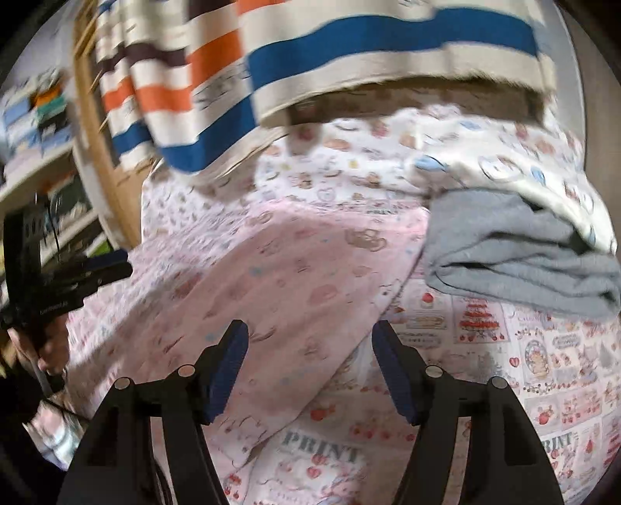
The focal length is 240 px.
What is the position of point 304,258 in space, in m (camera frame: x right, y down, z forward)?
(-0.008, -0.004, 0.277)

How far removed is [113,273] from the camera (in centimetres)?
16.8

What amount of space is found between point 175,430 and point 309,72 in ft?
1.295

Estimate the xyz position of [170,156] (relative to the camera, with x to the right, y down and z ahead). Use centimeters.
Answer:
(-29.1, -21.7, 39.8)

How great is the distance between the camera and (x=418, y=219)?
26.6 centimetres

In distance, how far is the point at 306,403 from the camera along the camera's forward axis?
0.151 metres

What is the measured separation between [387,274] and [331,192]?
0.849 feet

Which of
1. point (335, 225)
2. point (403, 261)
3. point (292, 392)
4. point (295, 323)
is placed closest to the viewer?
point (292, 392)

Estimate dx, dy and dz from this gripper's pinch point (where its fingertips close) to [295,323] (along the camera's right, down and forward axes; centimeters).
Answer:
(-1.5, 1.6, 7.3)

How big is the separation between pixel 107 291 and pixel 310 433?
500 mm

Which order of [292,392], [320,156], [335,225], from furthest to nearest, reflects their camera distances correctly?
1. [320,156]
2. [335,225]
3. [292,392]

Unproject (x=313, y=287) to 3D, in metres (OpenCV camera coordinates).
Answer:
(0.002, 0.025, 0.238)

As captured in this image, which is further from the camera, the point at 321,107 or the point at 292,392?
the point at 321,107

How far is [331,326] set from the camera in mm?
191

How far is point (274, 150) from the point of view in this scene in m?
0.412

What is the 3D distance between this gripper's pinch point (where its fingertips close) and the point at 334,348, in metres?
0.062

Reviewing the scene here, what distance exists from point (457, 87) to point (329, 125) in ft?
0.920

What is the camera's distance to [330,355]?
0.583 ft

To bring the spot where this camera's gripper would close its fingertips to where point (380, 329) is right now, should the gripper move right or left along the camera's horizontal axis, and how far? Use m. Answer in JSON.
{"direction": "right", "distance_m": 0.030}

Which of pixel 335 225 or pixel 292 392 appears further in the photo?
pixel 335 225

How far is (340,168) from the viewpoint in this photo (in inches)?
15.39

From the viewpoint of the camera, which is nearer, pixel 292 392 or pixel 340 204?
pixel 292 392

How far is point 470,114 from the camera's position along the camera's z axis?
0.908 feet

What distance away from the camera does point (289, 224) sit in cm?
33.9

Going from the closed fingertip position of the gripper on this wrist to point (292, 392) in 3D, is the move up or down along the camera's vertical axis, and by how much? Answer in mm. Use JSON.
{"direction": "down", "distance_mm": 61}

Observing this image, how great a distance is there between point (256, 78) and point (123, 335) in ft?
1.332

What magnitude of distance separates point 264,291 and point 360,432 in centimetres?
16.5
